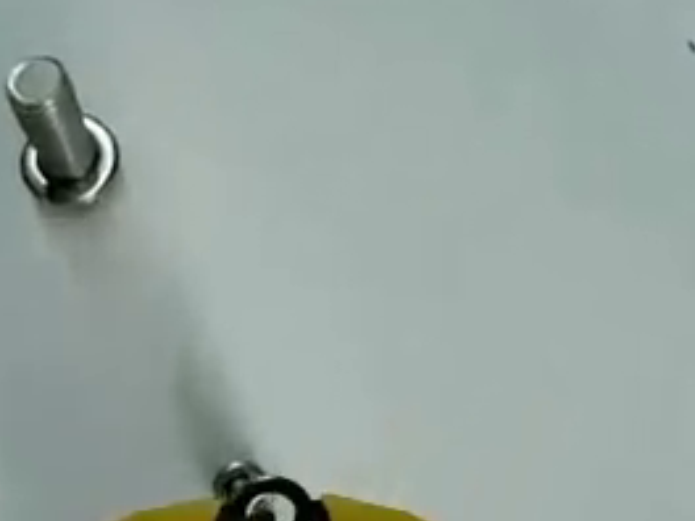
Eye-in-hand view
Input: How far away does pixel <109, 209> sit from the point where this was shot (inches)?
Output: Pixel <109, 209> appears at a camera distance of 7.6 in.
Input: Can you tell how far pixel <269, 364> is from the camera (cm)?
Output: The estimated depth of pixel <269, 364> from the camera is 19.4 cm.
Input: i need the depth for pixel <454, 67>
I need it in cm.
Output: Pixel <454, 67> is at a depth of 25.2 cm.
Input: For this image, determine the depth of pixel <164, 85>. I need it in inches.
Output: Relative to the camera, pixel <164, 85> sits at a depth of 8.3 in.
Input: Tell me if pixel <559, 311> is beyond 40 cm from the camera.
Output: No
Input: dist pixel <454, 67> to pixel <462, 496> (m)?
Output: The straight-line distance between pixel <454, 67> and pixel <462, 496> is 0.189 m.
